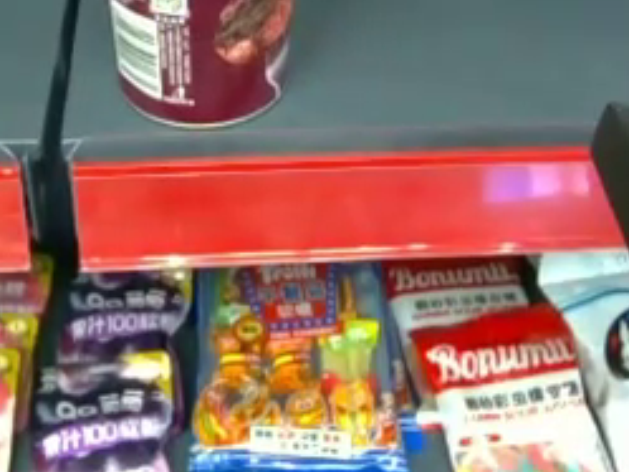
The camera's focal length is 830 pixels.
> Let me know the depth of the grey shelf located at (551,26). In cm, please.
35.2
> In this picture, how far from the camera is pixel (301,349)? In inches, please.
26.3
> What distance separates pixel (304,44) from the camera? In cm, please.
33.2
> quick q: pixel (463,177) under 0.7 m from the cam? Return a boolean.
true
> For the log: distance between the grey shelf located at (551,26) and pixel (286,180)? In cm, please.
14.5
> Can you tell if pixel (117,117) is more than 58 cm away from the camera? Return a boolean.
false
